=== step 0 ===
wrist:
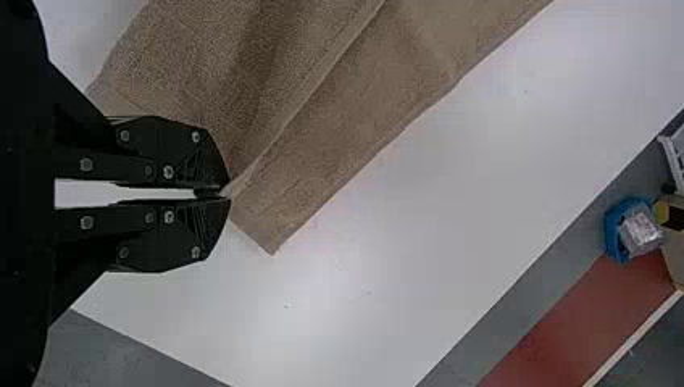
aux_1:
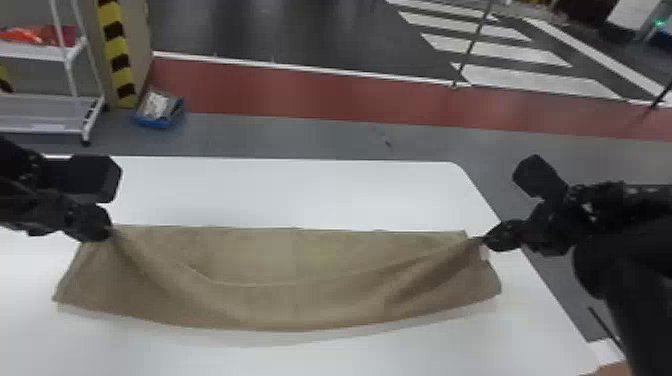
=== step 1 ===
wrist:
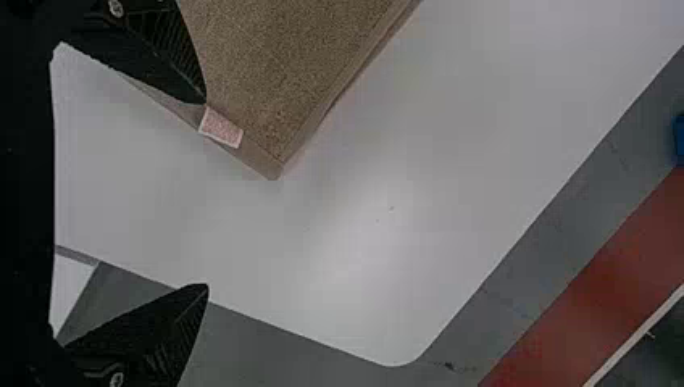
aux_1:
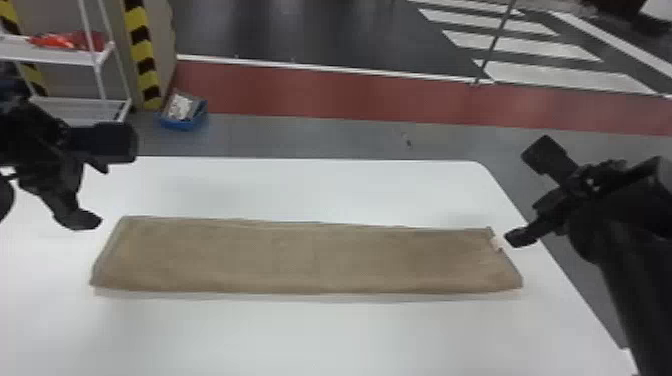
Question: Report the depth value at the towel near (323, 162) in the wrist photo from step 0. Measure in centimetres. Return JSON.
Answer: {"estimate_cm": 30.3}

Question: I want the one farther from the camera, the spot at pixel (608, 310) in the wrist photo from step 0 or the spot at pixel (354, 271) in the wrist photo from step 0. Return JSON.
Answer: {"estimate": "spot at pixel (608, 310) in the wrist photo from step 0"}

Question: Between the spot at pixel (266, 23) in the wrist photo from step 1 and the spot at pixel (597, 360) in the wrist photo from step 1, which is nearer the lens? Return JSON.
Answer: {"estimate": "spot at pixel (266, 23) in the wrist photo from step 1"}

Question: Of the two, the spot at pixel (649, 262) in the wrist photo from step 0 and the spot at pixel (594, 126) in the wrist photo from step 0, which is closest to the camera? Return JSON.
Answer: {"estimate": "spot at pixel (594, 126) in the wrist photo from step 0"}

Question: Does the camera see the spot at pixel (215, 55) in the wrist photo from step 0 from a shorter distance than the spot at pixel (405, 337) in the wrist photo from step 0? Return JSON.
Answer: {"estimate": true}

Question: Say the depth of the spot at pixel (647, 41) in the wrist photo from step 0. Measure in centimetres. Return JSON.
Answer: {"estimate_cm": 39.3}

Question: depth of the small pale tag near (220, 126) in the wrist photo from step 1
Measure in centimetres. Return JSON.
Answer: {"estimate_cm": 22.8}

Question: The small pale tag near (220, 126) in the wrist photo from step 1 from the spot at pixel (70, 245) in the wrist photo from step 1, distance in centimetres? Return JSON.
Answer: {"estimate_cm": 15.0}

